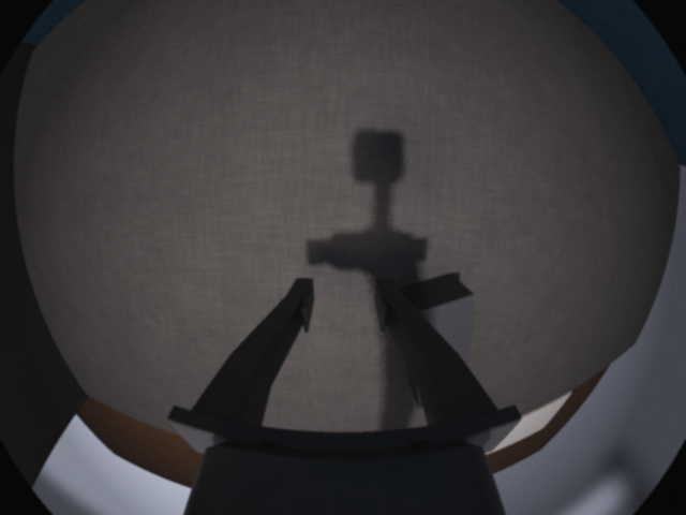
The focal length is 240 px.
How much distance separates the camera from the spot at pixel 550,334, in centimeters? 26.9
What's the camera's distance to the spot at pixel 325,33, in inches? 5.4
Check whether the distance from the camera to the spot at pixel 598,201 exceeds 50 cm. No.
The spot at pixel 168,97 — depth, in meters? 0.141
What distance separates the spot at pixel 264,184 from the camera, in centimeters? 17.8
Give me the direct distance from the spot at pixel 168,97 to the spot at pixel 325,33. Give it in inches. 5.8
